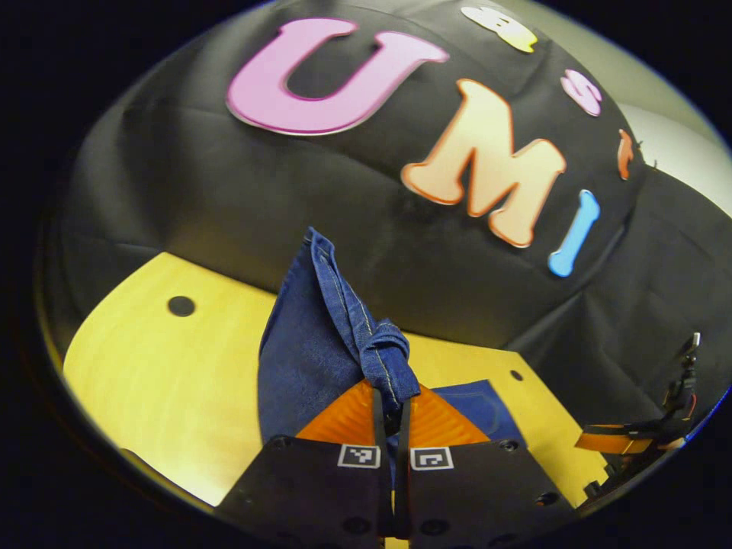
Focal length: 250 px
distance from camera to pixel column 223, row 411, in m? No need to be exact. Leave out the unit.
0.22
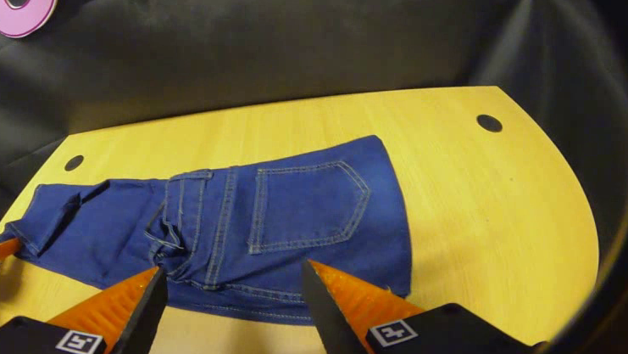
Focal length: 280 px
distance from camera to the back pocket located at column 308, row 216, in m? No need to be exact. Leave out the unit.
0.29
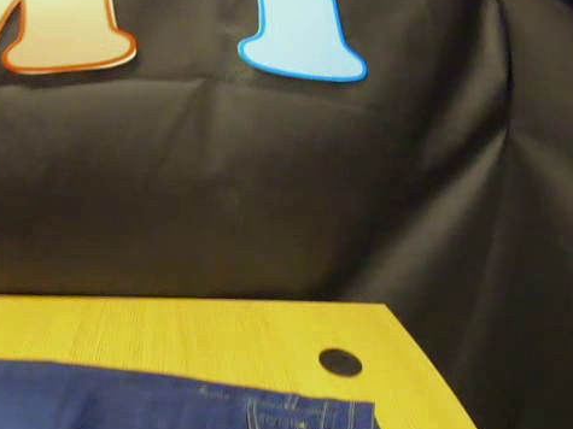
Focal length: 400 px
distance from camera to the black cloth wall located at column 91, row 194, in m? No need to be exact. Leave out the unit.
0.41
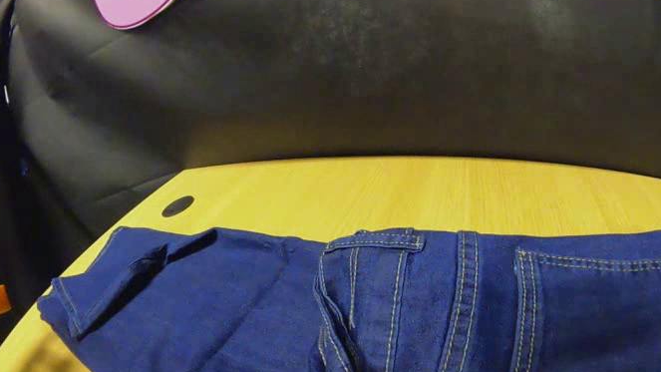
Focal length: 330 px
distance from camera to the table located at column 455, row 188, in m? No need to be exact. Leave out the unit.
0.32
